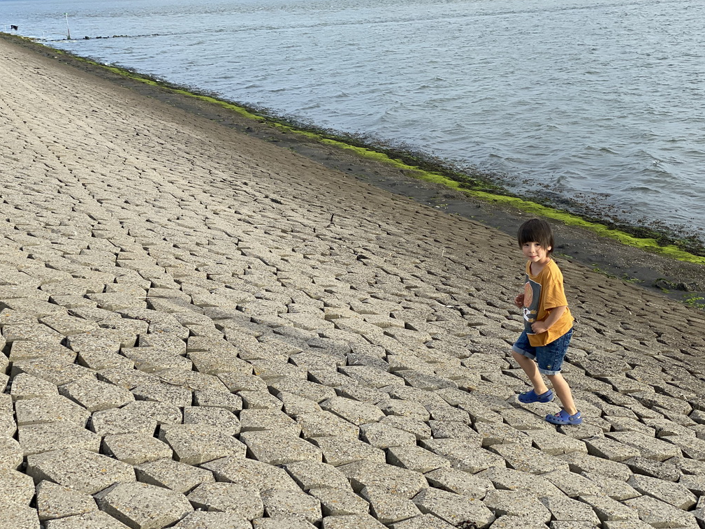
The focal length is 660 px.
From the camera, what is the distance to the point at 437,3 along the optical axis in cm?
7776

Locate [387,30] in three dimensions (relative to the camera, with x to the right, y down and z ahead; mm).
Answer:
(2619, -17544, 49564)

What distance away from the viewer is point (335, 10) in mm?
76454

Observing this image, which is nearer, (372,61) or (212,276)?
(212,276)

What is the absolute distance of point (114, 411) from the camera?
12.2 feet

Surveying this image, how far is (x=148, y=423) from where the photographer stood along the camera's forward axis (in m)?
3.66

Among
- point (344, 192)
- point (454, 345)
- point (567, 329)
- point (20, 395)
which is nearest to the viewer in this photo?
point (20, 395)

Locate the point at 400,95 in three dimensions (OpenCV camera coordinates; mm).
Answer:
(1811, -6349, 24833)

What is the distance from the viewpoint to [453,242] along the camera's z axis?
31.3 ft

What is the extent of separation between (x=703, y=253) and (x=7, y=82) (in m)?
15.5

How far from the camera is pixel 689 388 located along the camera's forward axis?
5676mm

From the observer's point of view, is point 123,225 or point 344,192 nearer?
point 123,225

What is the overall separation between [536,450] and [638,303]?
15.1 ft

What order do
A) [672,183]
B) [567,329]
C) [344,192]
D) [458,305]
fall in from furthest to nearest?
[672,183] > [344,192] > [458,305] > [567,329]

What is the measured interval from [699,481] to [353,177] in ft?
34.7

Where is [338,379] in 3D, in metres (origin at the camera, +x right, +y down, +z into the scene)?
(-0.10, 0.82, 4.71)

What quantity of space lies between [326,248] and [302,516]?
201 inches

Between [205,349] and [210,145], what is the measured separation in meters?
9.80

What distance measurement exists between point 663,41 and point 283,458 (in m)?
39.0

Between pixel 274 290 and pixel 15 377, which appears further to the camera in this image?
pixel 274 290

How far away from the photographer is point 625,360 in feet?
19.9

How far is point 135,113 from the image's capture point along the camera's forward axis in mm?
16294

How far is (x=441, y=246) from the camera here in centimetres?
915
